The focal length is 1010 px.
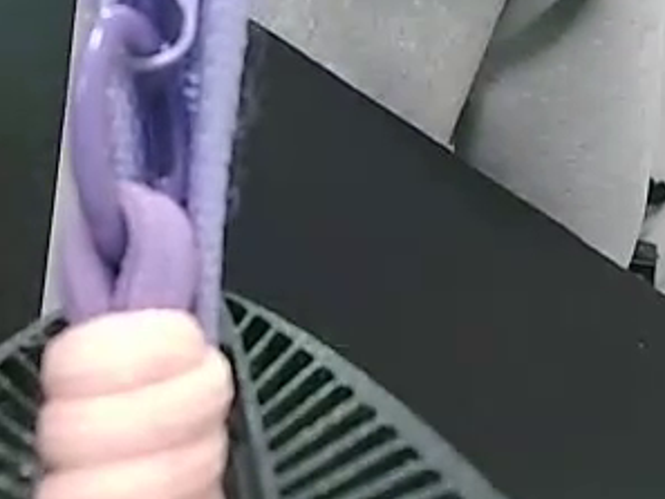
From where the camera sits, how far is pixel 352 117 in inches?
20.25

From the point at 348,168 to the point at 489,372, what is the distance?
0.115 meters

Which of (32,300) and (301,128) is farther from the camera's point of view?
(301,128)

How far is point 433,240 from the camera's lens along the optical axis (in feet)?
1.556

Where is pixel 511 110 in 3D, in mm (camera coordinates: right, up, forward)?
(104, 81, 597)

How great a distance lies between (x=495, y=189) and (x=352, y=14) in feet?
0.426

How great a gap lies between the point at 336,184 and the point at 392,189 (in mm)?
32

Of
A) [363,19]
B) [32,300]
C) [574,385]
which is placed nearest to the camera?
[32,300]

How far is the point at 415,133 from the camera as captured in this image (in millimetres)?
532

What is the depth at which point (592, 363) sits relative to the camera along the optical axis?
468 mm

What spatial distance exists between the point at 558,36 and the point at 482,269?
0.561 ft

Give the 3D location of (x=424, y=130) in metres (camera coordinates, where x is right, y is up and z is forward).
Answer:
(0.054, 0.069, 0.593)

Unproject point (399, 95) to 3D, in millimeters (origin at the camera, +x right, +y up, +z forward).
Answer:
(39, 88, 580)

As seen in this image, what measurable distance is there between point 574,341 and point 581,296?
0.035 metres

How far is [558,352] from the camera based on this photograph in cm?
46.2

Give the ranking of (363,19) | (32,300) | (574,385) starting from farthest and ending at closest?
(363,19) > (574,385) > (32,300)

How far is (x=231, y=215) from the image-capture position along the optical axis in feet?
1.382

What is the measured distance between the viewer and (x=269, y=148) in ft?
1.523

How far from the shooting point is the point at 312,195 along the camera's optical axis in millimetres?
454

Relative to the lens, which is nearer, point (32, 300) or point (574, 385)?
point (32, 300)

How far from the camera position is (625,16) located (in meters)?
0.557

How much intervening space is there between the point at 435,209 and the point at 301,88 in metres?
0.091
